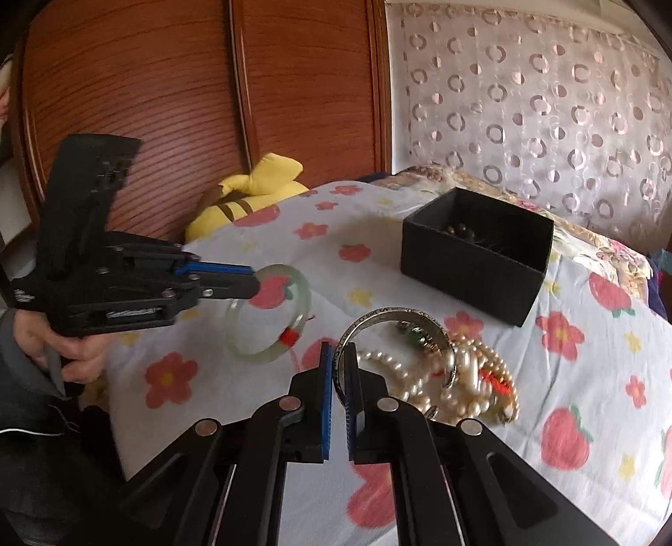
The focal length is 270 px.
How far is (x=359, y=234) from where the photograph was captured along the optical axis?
0.321 meters

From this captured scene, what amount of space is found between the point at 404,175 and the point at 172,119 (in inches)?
41.03

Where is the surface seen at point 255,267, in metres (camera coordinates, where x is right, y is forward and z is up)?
(-0.087, 0.282, 0.007)

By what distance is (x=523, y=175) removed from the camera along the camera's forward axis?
1503mm

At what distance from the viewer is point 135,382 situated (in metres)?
0.165

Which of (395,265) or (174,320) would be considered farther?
(395,265)

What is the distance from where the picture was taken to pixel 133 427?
0.132 metres

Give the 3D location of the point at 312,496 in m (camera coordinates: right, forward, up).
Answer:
(-0.013, 0.106, -0.118)

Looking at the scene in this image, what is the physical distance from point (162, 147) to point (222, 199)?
278 mm

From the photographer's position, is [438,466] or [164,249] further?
[164,249]

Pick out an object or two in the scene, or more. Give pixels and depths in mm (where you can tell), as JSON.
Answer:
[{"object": "headboard", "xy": [199, 104], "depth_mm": 630}, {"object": "cuff", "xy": [390, 321]}, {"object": "pearls", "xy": [475, 374], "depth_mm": 143}]

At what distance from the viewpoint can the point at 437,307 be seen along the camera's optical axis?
213mm

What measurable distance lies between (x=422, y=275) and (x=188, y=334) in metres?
0.217

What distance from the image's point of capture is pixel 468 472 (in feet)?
0.163

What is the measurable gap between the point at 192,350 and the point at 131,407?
0.248 feet

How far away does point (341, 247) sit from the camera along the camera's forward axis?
30.0cm

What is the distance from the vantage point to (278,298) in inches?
9.39

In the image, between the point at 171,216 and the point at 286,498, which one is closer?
the point at 286,498
